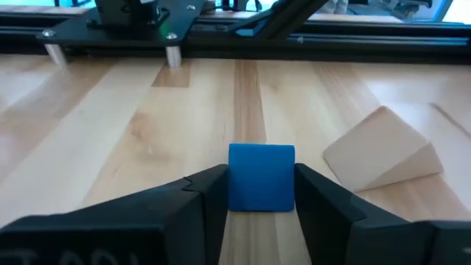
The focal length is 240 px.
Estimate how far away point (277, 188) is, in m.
0.107
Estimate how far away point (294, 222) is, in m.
0.101
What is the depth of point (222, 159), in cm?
12.6
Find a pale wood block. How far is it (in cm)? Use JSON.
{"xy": [383, 154], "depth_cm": 11.5}
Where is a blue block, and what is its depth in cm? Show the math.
Pixel: (260, 162)
Opposite edges: (261, 210), (262, 144)
Size in pixels = √((262 − 261)² + (210 − 144)²) = 66 px
Real size ≈ 2.9 cm
Distance = focal length × real size / size in pixels = 240 × 2.9 / 66 = 10.5 cm
